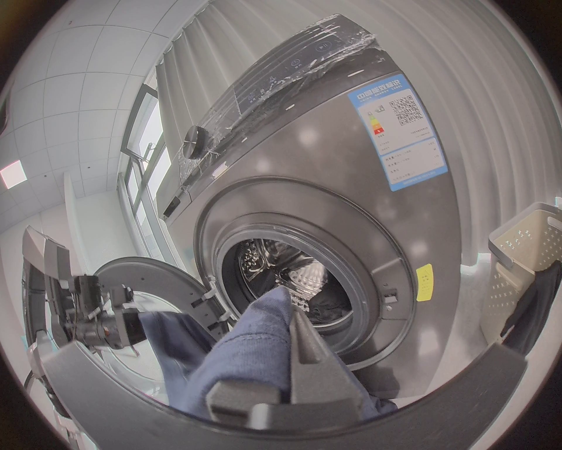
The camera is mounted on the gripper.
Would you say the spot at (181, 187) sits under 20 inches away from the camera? Yep
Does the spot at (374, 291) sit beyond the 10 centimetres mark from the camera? Yep
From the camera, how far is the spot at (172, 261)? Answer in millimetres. 2152 millimetres
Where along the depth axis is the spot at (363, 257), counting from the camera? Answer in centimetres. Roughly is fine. 17 centimetres
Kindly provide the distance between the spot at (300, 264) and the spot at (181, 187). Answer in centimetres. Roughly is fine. 48 centimetres
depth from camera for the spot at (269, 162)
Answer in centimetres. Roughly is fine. 18 centimetres
